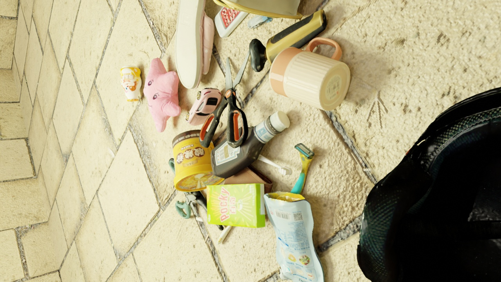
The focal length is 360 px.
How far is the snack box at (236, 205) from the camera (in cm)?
74.0
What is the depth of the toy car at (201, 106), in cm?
84.4
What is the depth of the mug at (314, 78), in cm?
58.8
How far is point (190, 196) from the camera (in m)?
0.94
